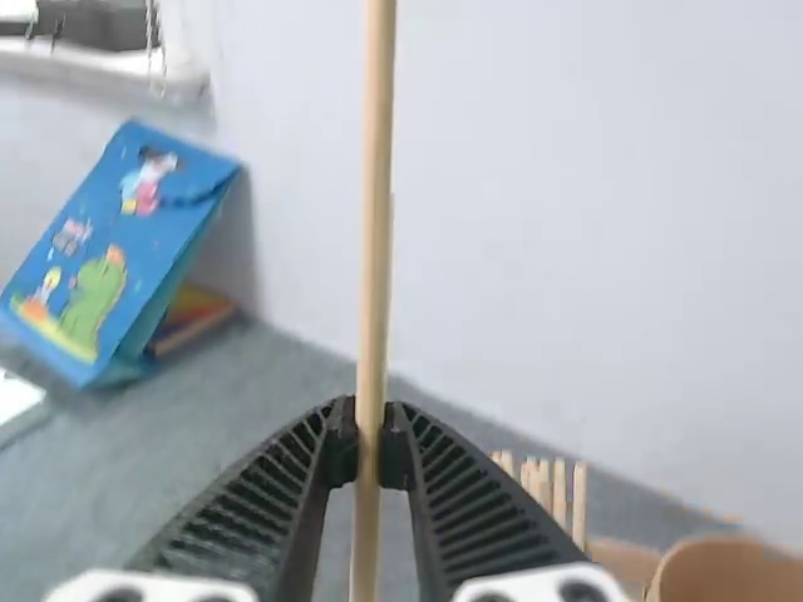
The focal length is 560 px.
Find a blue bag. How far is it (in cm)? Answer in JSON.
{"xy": [107, 269], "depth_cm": 54.5}
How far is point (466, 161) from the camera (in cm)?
47.1
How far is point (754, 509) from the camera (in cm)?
46.9
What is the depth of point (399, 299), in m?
0.570
